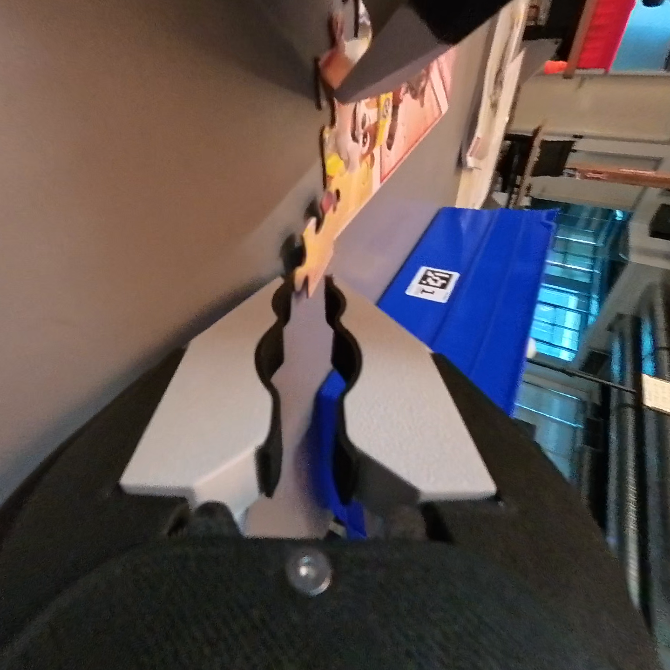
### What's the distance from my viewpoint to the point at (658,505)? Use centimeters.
445.9 centimeters.

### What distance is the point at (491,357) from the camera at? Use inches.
It's roughly 9.2 inches from the lens.

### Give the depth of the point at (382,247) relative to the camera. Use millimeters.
About 262 millimeters from the camera.

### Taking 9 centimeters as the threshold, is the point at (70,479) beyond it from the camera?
No

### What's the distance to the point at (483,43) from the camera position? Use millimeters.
335 millimeters from the camera.

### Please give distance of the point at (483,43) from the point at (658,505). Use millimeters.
Close to 5694 millimeters.

